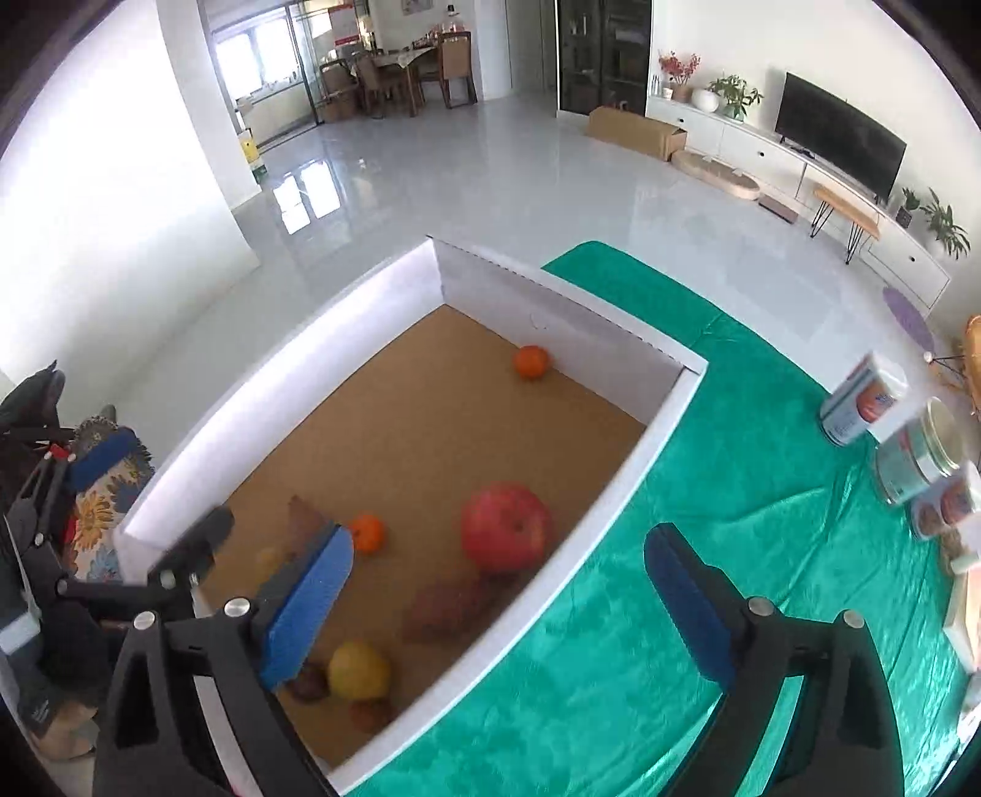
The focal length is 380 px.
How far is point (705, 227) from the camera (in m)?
1.402
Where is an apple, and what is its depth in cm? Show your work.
Location: (505, 526)
Edges: (460, 530), (550, 530)
Apparent span = 550 - 460 = 90 px
Real span ≈ 6.4 cm
Depth = focal length * real span / apparent span = 380 * 6.4 / 90 = 27.0 cm
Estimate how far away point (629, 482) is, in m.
0.198
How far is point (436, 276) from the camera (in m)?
0.373
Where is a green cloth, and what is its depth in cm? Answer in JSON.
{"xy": [704, 490], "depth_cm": 28.9}
